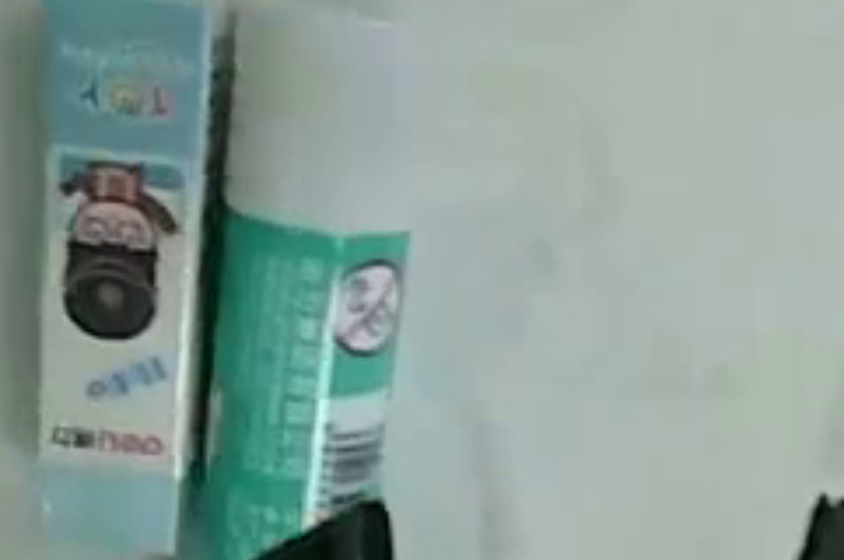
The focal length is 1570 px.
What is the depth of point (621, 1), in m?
0.174
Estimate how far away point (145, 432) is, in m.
0.168
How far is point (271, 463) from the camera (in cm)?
16.7
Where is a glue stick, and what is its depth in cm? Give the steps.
Location: (316, 131)
Edges: (224, 289), (402, 302)
Span in the image = sqrt((402 - 224)^2 + (302 - 289)^2) = 178 px
True span: about 1.9 cm
Distance = focal length * true span / span in the image = 1570 * 1.9 / 178 = 16.8 cm
